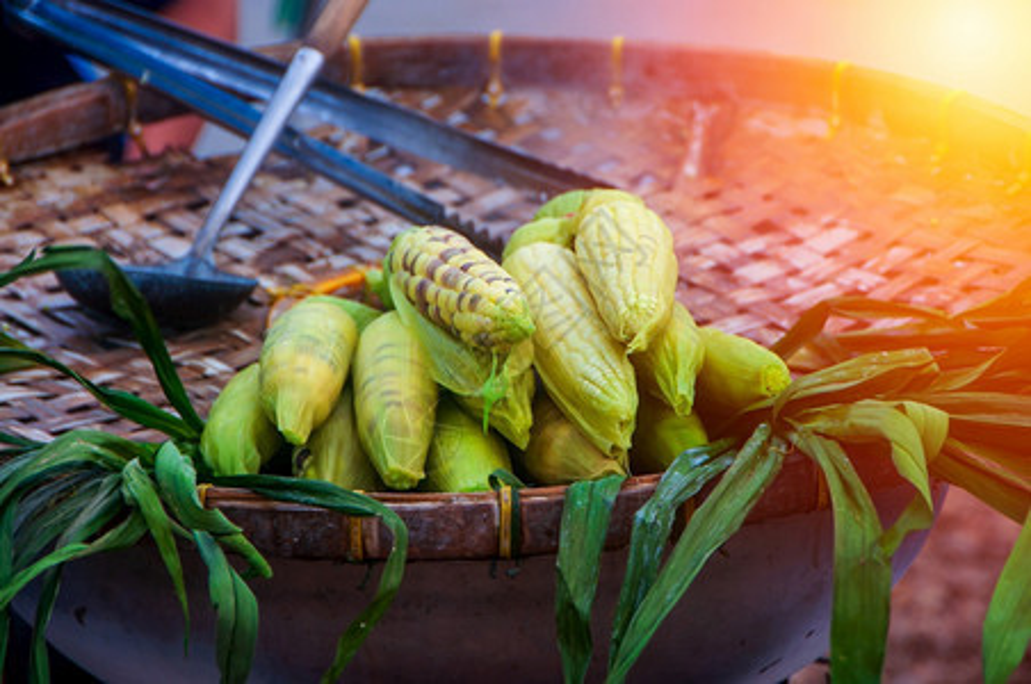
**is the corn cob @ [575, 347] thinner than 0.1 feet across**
No.

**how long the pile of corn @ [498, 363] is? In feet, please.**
1.4 feet.

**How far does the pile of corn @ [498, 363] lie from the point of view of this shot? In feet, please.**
4.5 feet.

